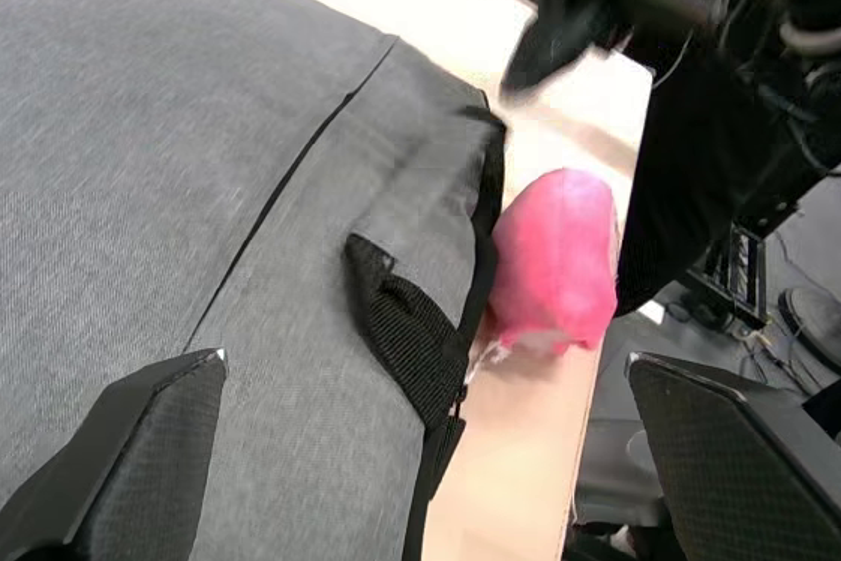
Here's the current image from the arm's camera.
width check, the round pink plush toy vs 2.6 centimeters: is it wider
Yep.

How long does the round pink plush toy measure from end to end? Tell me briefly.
About 8.9 centimeters, I think.

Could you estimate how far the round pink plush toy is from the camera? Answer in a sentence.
The depth is 26.9 centimeters.

